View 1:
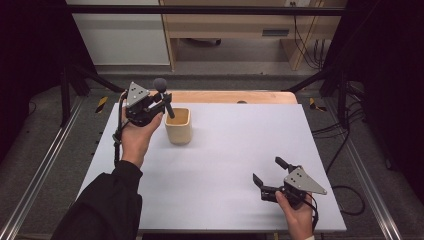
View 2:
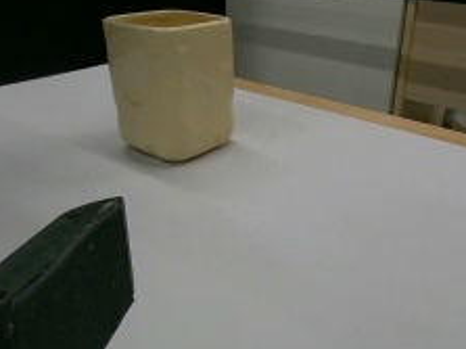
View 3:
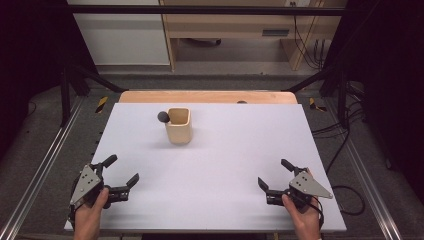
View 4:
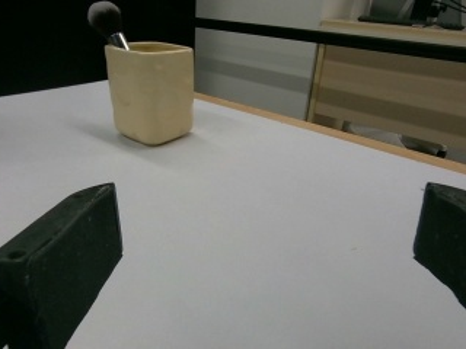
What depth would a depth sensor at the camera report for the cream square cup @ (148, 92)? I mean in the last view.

36 centimetres.

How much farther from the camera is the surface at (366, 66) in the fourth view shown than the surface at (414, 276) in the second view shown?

112 centimetres.

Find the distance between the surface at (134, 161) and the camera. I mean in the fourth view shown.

35 centimetres.

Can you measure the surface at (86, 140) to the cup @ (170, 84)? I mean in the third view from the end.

13 centimetres.

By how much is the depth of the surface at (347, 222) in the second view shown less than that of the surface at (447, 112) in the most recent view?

94 centimetres.

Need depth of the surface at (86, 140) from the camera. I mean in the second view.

44 centimetres.

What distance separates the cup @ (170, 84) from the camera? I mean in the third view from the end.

36 centimetres.

